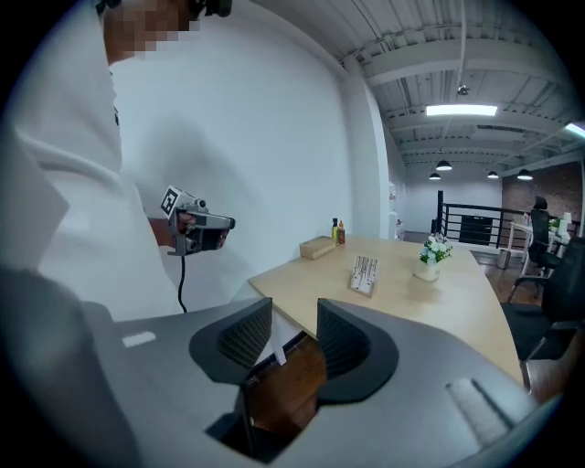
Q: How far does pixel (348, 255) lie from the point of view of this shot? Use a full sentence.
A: In this image, the depth of pixel (348, 255) is roughly 814mm.
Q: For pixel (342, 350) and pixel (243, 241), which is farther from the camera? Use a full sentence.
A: When pixel (342, 350) and pixel (243, 241) are compared by camera distance, the farther is pixel (243, 241).
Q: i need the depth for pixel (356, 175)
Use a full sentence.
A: The distance between the camera and pixel (356, 175) comes out to 1335mm.
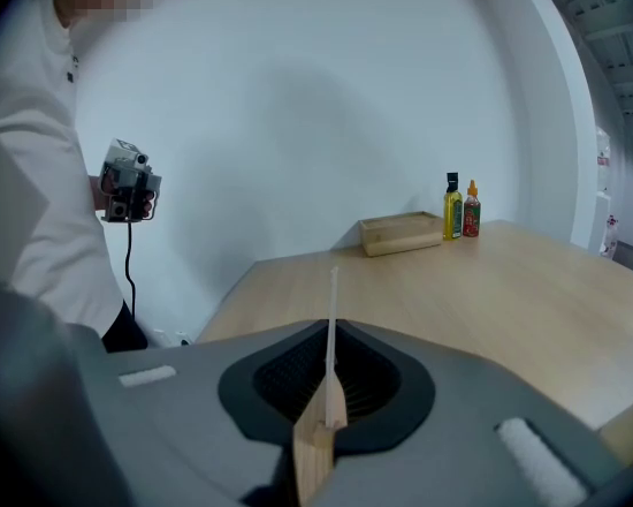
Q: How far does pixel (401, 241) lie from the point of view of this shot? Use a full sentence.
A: In this image, the depth of pixel (401, 241) is roughly 434mm.
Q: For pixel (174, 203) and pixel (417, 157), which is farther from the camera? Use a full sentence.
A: When pixel (174, 203) and pixel (417, 157) are compared by camera distance, the farther is pixel (174, 203).
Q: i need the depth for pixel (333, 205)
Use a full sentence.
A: The distance between the camera and pixel (333, 205) comes out to 518mm.
